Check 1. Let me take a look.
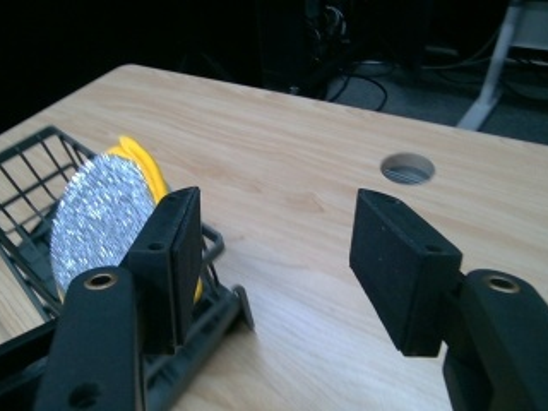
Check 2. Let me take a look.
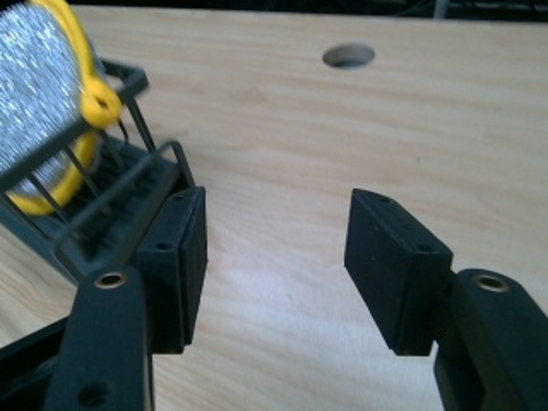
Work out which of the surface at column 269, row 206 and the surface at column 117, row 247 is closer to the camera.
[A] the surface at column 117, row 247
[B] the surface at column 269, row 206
[A]
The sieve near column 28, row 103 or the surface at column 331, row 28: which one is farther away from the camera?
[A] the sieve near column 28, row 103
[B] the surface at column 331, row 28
[B]
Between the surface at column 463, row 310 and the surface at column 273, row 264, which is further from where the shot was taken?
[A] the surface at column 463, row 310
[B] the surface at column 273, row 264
[B]
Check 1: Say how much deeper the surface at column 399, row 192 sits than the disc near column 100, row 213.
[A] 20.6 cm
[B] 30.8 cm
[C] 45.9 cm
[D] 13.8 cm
[D]
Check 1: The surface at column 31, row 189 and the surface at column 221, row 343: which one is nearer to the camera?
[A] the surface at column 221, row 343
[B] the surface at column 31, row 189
[A]
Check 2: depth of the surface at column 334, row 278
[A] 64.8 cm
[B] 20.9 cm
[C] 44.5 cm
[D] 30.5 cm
[B]
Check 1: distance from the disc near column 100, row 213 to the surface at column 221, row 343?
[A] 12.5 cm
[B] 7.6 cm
[A]
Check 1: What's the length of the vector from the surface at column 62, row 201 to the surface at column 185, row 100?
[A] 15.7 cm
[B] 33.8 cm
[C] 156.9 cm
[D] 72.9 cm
[B]
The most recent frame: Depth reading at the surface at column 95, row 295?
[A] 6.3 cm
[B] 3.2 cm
[A]
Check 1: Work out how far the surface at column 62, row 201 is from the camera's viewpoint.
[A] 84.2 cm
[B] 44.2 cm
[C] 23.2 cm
[C]
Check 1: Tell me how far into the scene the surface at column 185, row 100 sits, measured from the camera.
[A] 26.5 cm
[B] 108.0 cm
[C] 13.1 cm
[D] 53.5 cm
[D]
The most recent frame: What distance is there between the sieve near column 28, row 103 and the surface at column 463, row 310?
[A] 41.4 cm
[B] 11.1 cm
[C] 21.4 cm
[C]
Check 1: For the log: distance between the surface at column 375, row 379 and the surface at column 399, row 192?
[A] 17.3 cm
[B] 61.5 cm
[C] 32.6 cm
[A]
